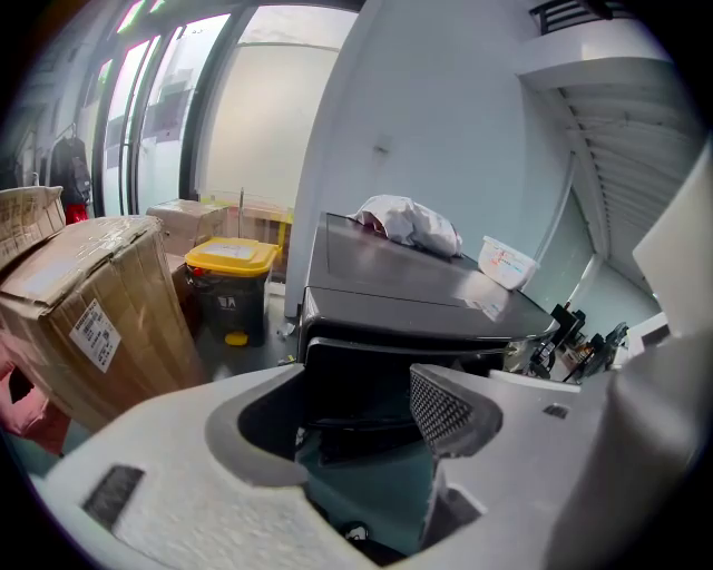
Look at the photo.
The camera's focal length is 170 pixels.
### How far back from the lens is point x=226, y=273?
I'd estimate 59.1 cm.

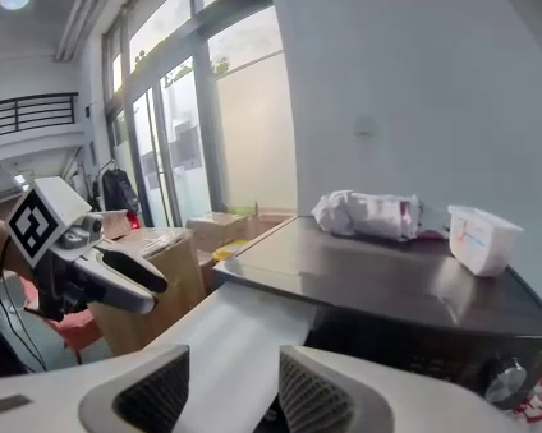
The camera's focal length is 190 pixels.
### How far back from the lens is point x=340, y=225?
I'd estimate 49.3 cm.

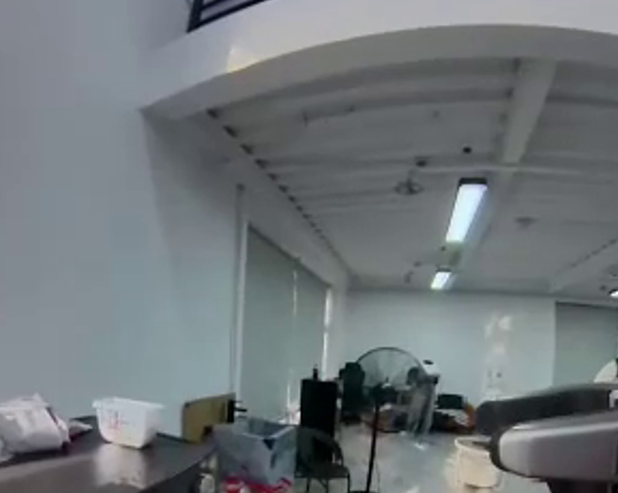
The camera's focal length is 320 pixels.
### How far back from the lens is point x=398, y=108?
I'd estimate 213.6 cm.

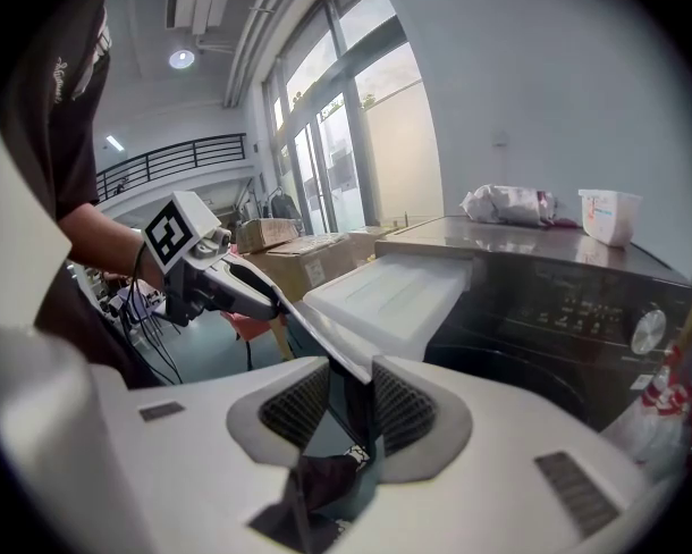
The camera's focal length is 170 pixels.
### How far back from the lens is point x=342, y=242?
I'd estimate 78.4 cm.

